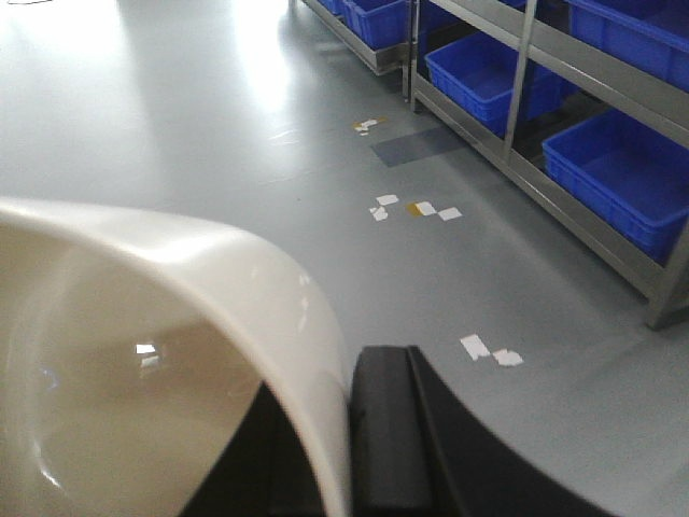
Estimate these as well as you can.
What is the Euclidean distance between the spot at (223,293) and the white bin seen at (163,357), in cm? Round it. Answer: 10 centimetres.
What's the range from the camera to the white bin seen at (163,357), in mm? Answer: 179 millimetres.
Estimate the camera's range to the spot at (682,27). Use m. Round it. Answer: 1.13 metres.
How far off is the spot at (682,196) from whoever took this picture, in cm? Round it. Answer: 138 centimetres.
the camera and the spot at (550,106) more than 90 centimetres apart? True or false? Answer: True.
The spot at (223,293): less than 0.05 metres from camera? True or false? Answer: False.
